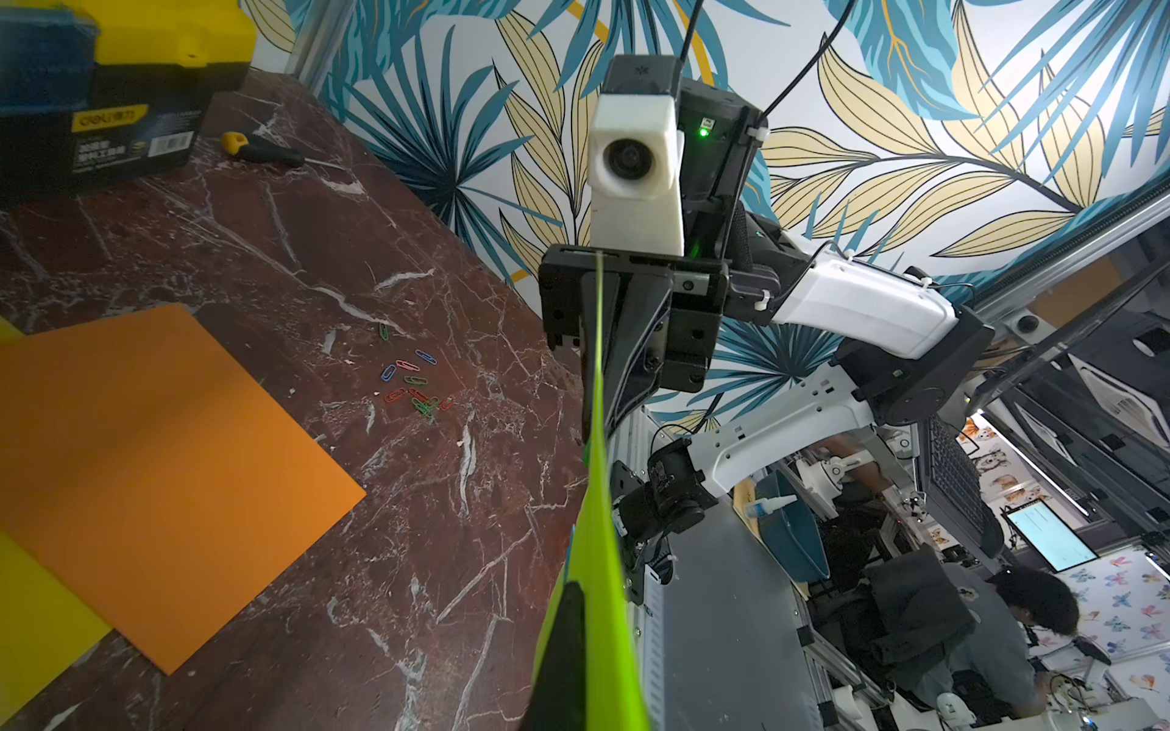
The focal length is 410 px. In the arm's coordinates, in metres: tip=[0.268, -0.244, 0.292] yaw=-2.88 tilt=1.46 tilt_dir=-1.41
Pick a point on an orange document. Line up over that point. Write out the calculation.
Orange document: pixel (168, 488)
Going straight down, the gripper lands: below the image
Gap right in the image ≈ -0.119 m
Gap up in the image ≈ 0.125 m
Image right, in the arm's axes = (cos(yaw), sin(yaw)) = (cos(-2.88), sin(-2.88)) = (-0.966, -0.259)
Image up, in the arm's axes = (-sin(yaw), cos(yaw)) = (0.259, -0.966)
Move = gap right × image right + gap up × image up = -0.119 × (-0.966, -0.259) + 0.125 × (0.259, -0.966) = (0.147, -0.090) m
Target = tip + move = (0.268, -0.244) + (0.147, -0.090) = (0.415, -0.334) m
Distance to move = √(0.147² + (-0.090)²) = 0.172 m
Lined up to begin with (within 0.02 m)? 0.172 ≥ 0.02, so no
